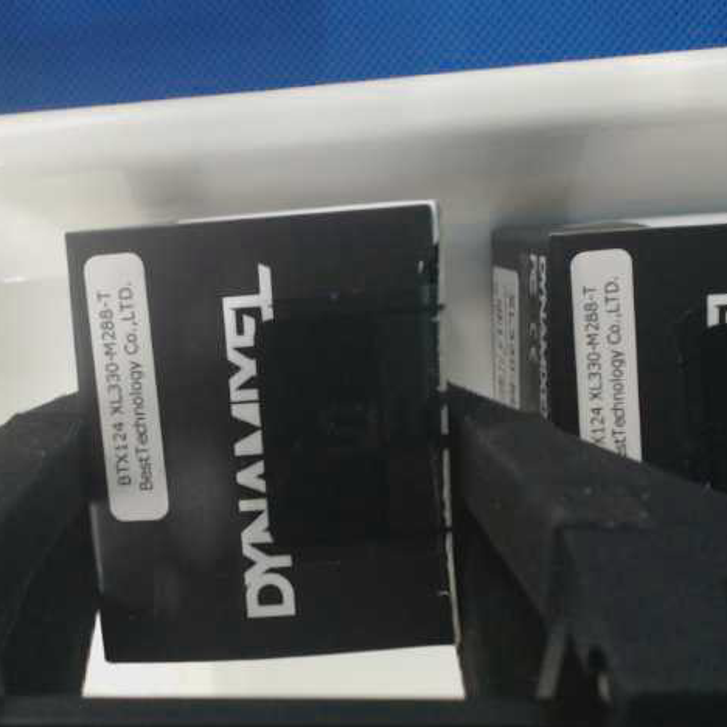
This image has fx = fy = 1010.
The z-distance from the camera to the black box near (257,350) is 12.9cm.
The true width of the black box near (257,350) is 4.5cm.
